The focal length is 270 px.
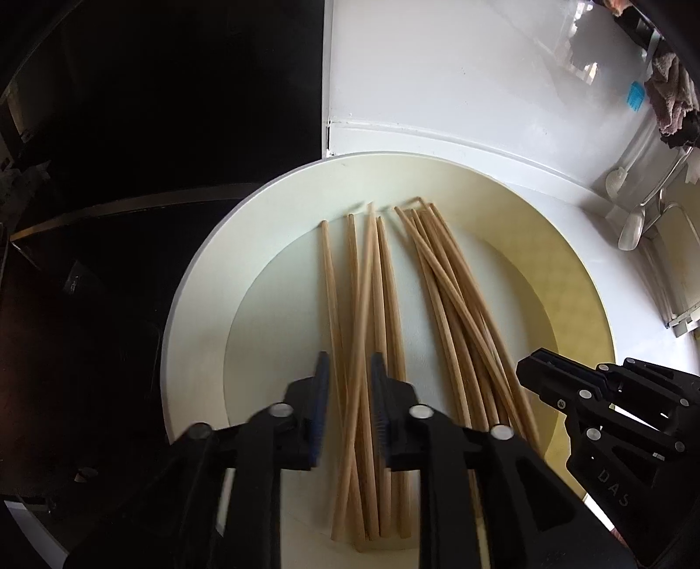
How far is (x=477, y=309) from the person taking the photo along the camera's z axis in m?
0.181

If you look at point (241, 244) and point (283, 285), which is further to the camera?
point (283, 285)

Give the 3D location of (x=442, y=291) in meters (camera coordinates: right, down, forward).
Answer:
(0.067, -0.001, 0.189)

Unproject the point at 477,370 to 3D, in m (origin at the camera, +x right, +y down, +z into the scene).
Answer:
(0.088, 0.053, 0.165)

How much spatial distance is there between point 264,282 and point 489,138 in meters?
0.317

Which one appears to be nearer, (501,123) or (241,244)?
(241,244)

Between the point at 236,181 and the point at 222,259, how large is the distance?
0.144 m

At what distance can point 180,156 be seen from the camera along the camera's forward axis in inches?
8.14

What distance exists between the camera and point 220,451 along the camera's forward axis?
0.212 feet

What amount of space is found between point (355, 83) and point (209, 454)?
32.0 centimetres

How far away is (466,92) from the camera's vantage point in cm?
22.0

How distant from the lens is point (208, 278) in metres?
0.138

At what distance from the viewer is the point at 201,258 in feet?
0.419

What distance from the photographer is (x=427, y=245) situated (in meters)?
0.204

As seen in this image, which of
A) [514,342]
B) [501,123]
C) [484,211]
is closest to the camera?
[514,342]

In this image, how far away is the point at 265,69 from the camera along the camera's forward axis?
14.5 centimetres

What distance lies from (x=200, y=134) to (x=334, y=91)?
148mm
